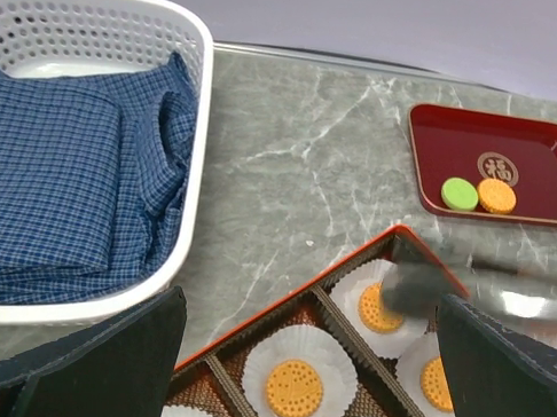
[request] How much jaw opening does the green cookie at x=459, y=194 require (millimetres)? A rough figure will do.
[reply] 44 millimeters
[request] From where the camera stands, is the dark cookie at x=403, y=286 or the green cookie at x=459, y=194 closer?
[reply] the dark cookie
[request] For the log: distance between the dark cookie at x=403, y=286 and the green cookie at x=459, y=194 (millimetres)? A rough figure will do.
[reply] 281 millimeters
